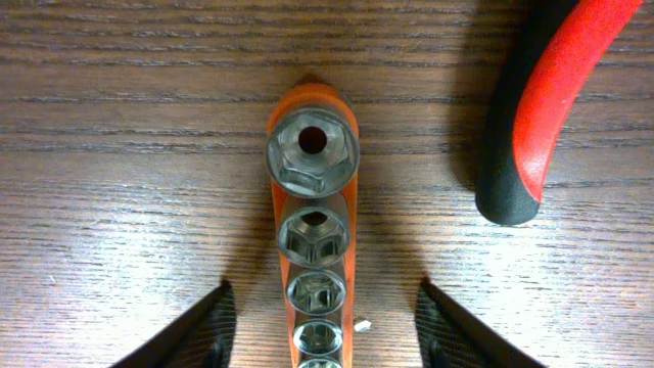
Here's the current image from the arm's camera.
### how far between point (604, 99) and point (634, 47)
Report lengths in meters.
0.011 m

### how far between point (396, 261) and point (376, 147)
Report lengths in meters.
0.033 m

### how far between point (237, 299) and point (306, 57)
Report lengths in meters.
0.069 m

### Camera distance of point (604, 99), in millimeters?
72 mm

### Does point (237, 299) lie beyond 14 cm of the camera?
no

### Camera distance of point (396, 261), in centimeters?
9.1 cm

